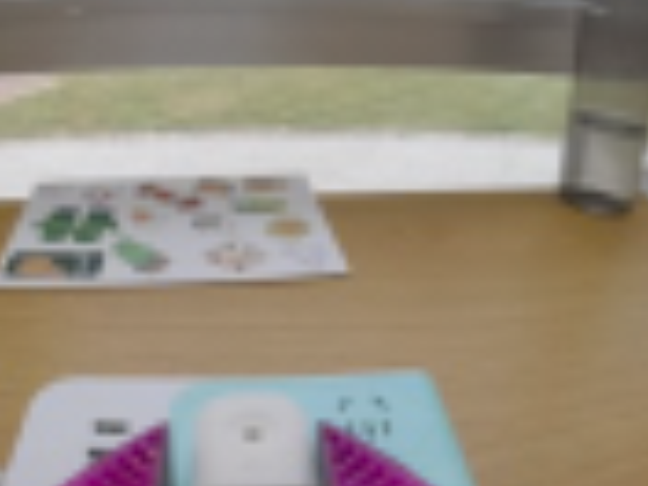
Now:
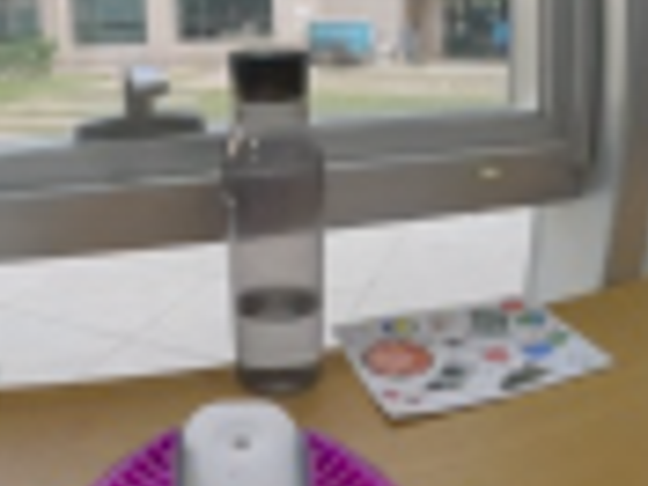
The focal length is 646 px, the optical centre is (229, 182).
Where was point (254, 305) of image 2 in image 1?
[590, 131]
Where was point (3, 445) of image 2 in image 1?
[358, 244]
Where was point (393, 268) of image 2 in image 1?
hidden
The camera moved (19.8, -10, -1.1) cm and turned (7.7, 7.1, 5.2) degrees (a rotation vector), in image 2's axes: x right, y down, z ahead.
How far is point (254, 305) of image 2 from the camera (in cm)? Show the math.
In image 1: (590, 131)
Lens distortion: too large to triangulate
Depth ≈ 46.8 cm
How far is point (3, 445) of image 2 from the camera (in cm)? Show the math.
In image 1: (358, 244)
Lens distortion: too large to triangulate
Depth ≈ 41.6 cm
